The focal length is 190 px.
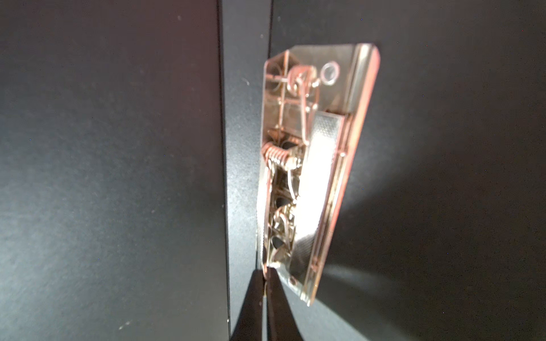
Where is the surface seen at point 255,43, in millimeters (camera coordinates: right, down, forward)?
(-4, -45, 73)

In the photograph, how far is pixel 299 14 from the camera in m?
0.061

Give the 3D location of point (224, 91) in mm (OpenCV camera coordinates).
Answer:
(-17, -31, 80)

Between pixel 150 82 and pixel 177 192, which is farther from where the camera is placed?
pixel 177 192

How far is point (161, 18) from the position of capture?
0.202 feet

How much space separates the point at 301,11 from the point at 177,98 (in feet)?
0.169

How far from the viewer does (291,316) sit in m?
0.064

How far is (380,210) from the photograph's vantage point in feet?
0.202

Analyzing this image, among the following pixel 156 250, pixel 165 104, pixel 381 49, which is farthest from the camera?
pixel 156 250

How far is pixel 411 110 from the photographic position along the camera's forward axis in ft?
0.162

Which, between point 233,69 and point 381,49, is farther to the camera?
point 233,69

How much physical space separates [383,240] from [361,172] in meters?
0.023

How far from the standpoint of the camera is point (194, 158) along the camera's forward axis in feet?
0.282

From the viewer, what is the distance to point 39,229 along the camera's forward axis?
64 mm

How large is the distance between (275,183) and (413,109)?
54 millimetres

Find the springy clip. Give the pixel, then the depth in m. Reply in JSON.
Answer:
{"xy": [310, 165], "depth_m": 0.072}

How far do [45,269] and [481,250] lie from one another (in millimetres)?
136

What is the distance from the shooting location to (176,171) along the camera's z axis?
0.272 feet
